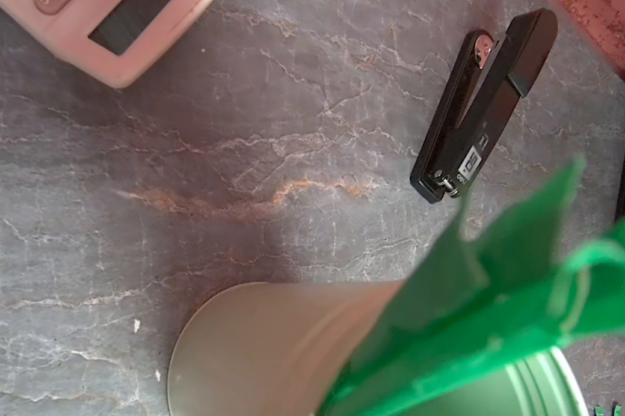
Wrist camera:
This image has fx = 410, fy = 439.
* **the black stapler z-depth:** 303 mm.
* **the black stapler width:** 57 mm.
